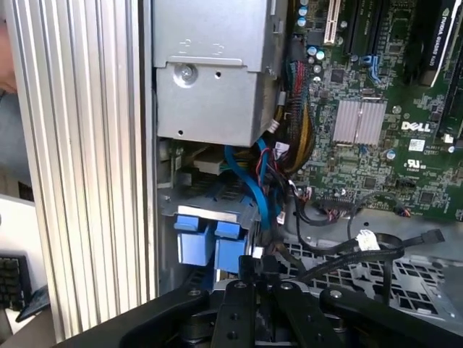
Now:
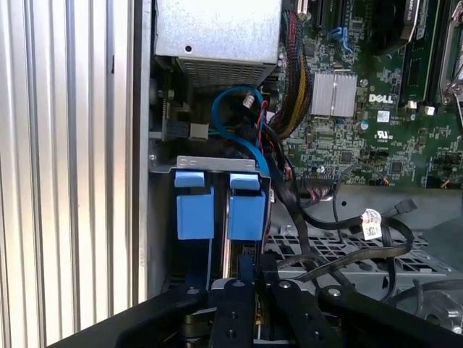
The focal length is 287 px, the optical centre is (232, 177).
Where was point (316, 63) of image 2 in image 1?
[344, 89]
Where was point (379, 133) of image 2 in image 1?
[410, 161]
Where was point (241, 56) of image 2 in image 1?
[221, 139]
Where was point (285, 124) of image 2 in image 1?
[291, 163]
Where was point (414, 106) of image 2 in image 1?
[450, 141]
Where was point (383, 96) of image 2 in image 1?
[419, 124]
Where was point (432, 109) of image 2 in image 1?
out of view
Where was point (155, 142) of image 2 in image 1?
[166, 189]
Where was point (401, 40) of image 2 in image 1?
[423, 85]
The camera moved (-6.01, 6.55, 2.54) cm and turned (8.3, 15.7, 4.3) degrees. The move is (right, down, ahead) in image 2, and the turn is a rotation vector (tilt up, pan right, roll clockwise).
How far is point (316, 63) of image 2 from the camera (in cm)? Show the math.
Match in image 1: (344, 89)
Lens distortion: small
Without the rotation = (344, 89) rotated by (-8.3, -15.7, -4.3) degrees = (253, 132)
Disparity in y = 132 - 63 = 69 px
Pixels from centre = 132 - 177 = -45 px
Depth = (focal length × move down - pixels from centre × move ahead) / disparity = (287 × 6.55 - (-45) × 2.54) / 69 = (1879.85 - (-114.3)) / 69 = 1994.15 / 69 = 28.9 cm
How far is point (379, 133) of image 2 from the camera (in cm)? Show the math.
Match in image 1: (410, 161)
Lens distortion: small
Without the rotation = (410, 161) rotated by (-8.3, -15.7, -4.3) degrees = (315, 193)
Disparity in x = 315 - 379 = -64 px
Pixels from centre = 315 - 232 = 83 px
Depth = (focal length × move right - pixels from centre × move ahead) / disparity = (287 × (-6.01) - 83 × 2.54) / (-64) = (-1724.87 - 210.82) / (-64) = -1935.69 / (-64) = 30.2 cm
